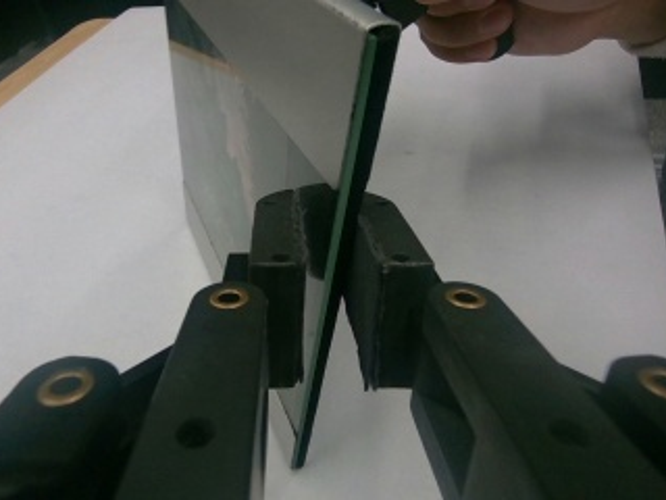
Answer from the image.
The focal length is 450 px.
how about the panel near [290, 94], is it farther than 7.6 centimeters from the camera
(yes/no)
Yes
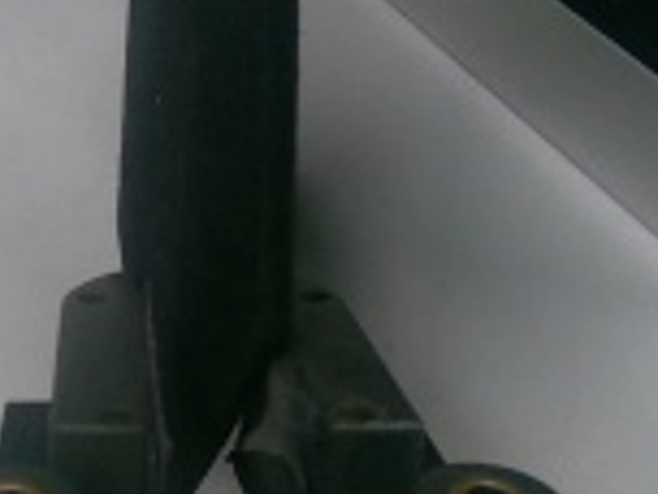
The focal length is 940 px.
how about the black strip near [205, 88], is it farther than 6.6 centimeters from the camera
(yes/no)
Yes
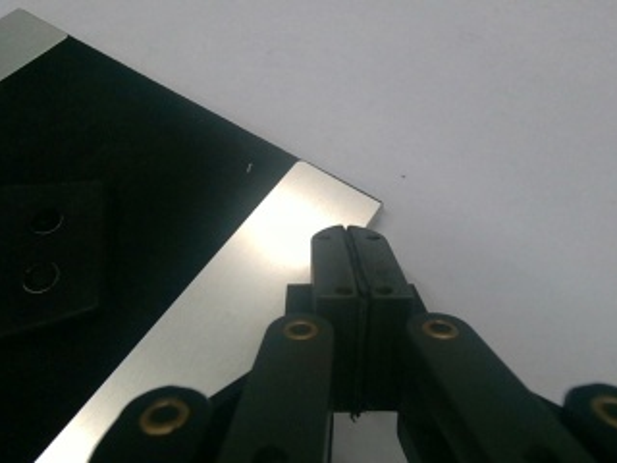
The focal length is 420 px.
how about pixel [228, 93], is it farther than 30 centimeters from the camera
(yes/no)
No
